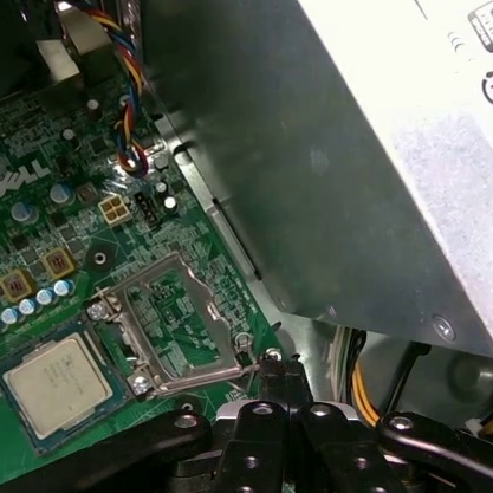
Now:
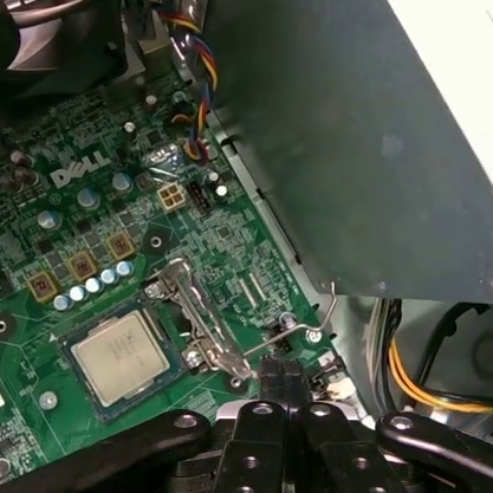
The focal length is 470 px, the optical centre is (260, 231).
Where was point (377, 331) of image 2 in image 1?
[341, 353]
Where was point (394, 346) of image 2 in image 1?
[357, 371]
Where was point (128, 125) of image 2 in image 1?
[67, 133]
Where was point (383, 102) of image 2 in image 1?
[304, 110]
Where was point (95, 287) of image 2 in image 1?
[29, 309]
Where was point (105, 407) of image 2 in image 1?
[41, 439]
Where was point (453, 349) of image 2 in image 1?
[427, 369]
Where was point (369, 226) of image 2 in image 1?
[312, 247]
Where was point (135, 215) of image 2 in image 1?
[77, 230]
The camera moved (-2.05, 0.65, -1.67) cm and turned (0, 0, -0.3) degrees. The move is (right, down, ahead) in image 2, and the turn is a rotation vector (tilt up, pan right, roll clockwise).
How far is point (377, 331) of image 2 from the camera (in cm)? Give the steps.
In image 1: (341, 353)
Lens distortion: small
With the camera's turn undone = (341, 353) rotated by (0, 0, 0.3) degrees = (340, 353)
Parallax in x = 340 − 377 = -37 px
Pixels from centre = 340 − 260 = 80 px
Depth = (focal length × move right − pixels from centre × move ahead) ÷ parallax = (470 × (-2.05) − 80 × (-1.67)) ÷ (-37) = (-963.5 − (-133.6)) ÷ (-37) = -829.9 ÷ (-37) = 22.4 cm
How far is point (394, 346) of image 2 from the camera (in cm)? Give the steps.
In image 1: (357, 371)
Lens distortion: small
With the camera's turn undone = (357, 371) rotated by (0, 0, 0.3) degrees = (356, 372)
Parallax in x = 356 − 394 = -38 px
Pixels from centre = 356 − 260 = 96 px
Depth = (focal length × move right − pixels from centre × move ahead) ÷ parallax = (470 × (-2.05) − 96 × (-1.67)) ÷ (-38) = (-963.5 − (-160.32)) ÷ (-38) = -803.18 ÷ (-38) = 21.1 cm
